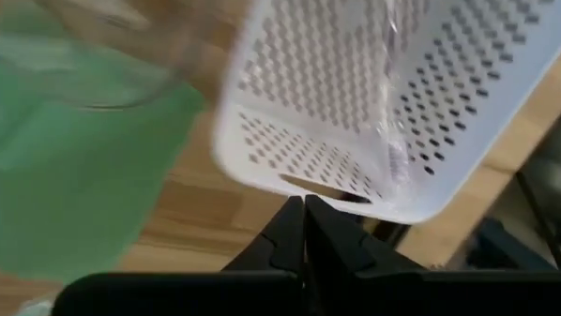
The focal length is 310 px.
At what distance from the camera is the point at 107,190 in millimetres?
194

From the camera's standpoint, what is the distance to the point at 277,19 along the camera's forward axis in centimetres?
17.7

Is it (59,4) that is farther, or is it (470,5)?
(470,5)

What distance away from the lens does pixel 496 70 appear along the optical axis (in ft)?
0.532

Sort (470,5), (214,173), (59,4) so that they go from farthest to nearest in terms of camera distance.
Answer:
1. (214,173)
2. (470,5)
3. (59,4)

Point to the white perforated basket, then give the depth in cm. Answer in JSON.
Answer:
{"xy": [349, 88], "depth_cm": 21.0}

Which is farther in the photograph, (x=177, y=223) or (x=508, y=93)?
(x=177, y=223)

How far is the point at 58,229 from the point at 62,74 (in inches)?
4.22

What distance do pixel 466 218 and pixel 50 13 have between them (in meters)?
0.376

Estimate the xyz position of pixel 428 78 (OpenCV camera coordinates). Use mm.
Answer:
(93, -50, 191)

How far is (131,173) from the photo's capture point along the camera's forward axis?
196 millimetres

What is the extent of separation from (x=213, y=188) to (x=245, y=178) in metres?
0.100

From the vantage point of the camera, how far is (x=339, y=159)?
7.90 inches

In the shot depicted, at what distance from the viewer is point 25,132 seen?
15.6 centimetres

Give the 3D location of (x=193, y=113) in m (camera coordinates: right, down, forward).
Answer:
(-0.055, -0.028, 0.192)

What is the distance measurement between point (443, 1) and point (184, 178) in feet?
0.669

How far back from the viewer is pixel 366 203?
0.568ft

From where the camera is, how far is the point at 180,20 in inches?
6.47
